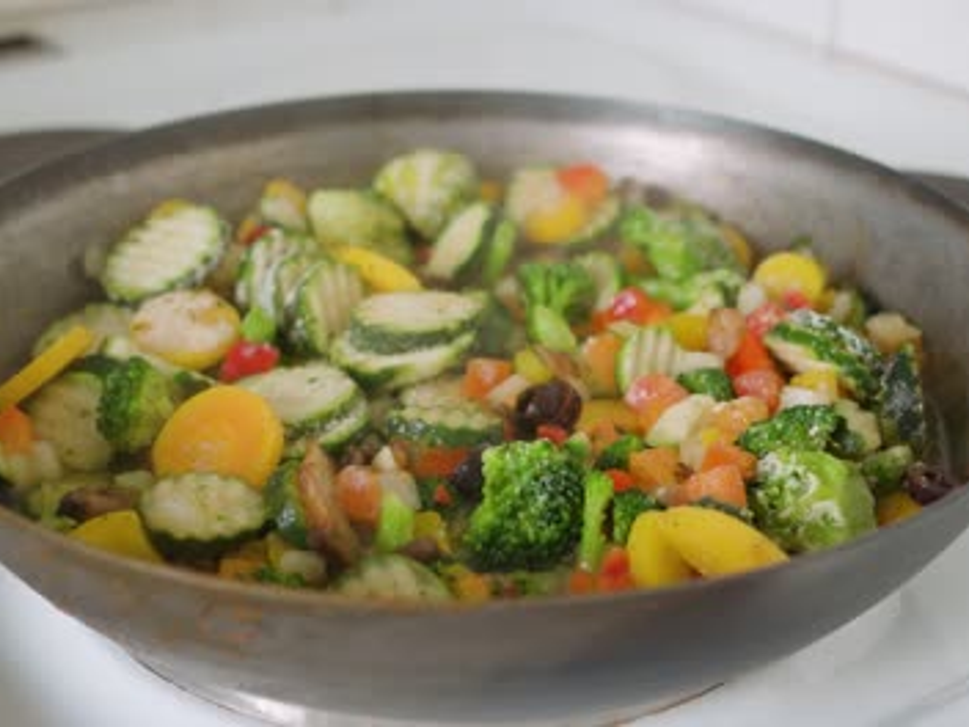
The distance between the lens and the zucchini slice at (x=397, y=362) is 56.2 cm.
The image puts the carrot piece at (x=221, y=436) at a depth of 52.7 cm.
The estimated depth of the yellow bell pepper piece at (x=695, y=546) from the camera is 46.4 cm.
